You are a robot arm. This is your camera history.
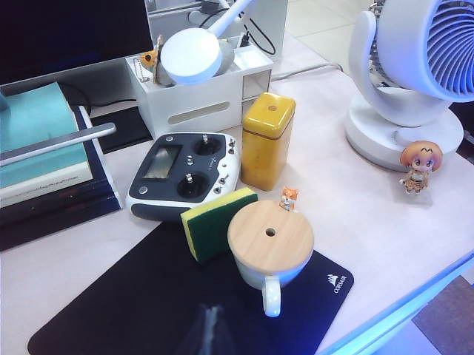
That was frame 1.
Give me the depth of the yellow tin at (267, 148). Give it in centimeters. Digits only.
49.5
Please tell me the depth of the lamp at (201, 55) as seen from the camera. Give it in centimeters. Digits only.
36.5
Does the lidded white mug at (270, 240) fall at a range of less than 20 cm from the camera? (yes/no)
no
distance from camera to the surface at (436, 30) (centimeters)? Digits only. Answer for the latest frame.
43.6
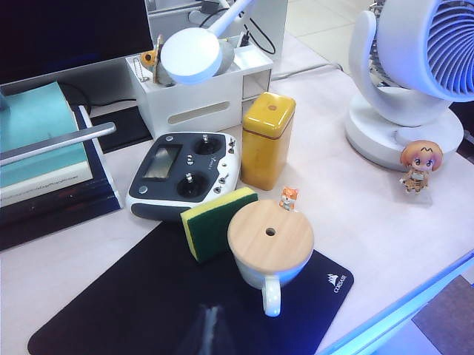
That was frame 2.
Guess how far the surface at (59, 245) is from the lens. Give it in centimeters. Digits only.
48.0
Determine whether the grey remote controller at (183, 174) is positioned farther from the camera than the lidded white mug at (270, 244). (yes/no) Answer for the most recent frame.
yes
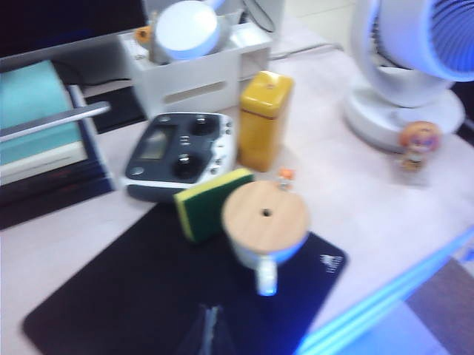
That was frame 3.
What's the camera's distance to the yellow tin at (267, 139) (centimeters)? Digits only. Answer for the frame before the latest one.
48.3
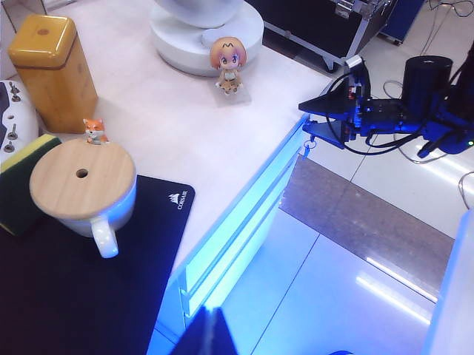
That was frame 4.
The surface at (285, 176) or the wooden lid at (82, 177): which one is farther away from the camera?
surface at (285, 176)
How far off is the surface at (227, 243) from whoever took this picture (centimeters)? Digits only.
62.9
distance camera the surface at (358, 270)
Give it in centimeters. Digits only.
120.1
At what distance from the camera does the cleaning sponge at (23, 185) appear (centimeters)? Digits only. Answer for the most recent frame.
37.3
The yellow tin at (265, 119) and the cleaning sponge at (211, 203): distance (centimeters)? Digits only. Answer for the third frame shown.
14.1
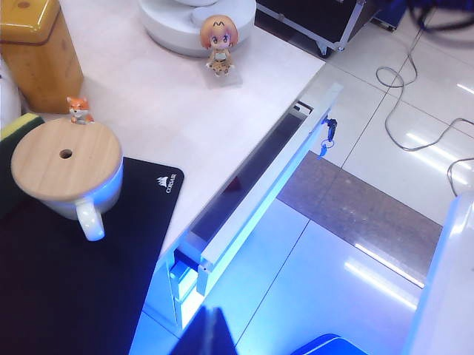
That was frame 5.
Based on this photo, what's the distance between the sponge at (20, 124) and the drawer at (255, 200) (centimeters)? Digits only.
28.4
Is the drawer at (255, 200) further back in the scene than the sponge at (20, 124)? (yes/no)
yes
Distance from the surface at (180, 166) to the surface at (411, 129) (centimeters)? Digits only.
147.1
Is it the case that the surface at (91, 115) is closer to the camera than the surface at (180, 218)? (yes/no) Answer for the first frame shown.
no
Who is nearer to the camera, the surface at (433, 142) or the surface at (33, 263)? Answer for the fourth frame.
surface at (33, 263)
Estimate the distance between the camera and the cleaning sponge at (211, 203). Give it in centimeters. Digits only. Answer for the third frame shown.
43.8
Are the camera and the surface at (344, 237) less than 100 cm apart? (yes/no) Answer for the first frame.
yes
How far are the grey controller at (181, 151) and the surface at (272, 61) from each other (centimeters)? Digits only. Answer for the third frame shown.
38.9
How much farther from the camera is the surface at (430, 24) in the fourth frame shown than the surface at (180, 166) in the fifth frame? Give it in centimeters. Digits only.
178.5
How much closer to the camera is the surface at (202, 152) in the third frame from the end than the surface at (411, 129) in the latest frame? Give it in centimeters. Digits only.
111.5
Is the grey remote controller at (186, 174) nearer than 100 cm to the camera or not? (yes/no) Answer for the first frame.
yes
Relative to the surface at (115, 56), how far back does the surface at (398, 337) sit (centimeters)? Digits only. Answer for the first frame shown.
62.1
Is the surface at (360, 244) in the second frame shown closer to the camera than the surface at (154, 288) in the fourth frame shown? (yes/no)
no
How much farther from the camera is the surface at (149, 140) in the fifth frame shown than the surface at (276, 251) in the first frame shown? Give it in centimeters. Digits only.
8.7
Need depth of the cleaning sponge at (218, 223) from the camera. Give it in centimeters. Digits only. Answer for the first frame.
44.4
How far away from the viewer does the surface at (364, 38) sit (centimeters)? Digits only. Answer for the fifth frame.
196.1
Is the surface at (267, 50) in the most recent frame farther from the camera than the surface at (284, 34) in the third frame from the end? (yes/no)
no
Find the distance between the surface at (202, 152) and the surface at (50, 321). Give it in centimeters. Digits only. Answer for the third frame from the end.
28.2
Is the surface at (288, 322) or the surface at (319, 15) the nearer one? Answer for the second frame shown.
surface at (288, 322)
